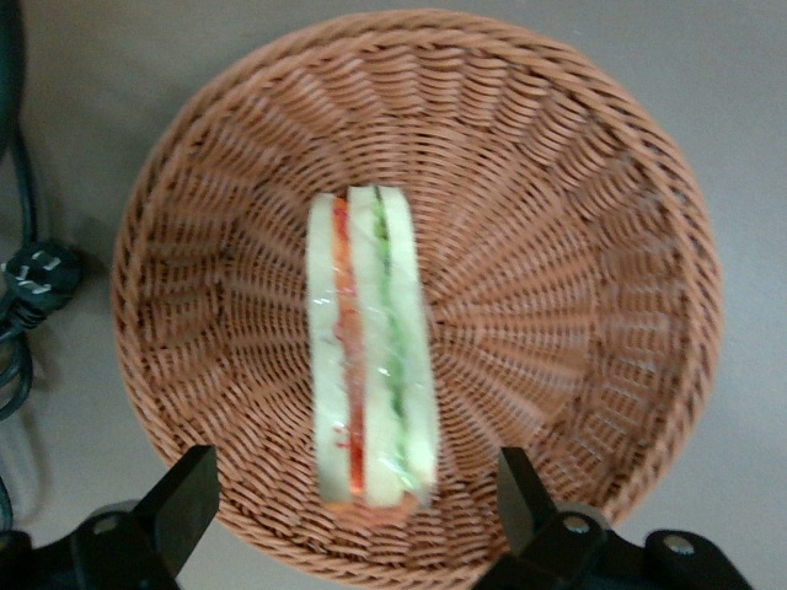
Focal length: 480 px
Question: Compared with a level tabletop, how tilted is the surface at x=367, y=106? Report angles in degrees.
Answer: approximately 57 degrees

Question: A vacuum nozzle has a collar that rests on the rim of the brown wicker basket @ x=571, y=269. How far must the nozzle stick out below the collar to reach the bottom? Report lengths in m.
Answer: approximately 0.044 m

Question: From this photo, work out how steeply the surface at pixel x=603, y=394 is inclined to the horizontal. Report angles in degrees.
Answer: approximately 56 degrees

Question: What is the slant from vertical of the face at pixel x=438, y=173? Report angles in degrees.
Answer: approximately 88 degrees

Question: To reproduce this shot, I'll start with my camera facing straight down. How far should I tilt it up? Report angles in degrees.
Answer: approximately 13 degrees

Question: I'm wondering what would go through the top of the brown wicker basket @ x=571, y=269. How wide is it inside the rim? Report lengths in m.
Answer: approximately 0.274 m

